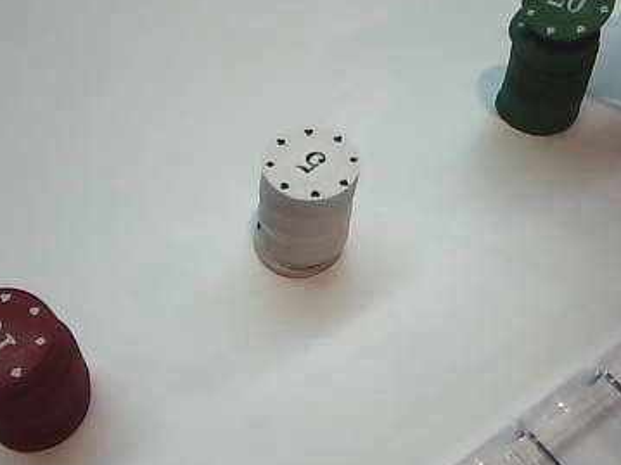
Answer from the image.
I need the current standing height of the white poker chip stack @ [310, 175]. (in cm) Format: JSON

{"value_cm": 5}

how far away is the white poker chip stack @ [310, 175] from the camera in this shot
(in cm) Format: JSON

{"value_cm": 30}

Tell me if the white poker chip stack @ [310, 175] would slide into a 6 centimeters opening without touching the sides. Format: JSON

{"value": true}

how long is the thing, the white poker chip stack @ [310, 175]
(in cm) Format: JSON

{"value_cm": 6}

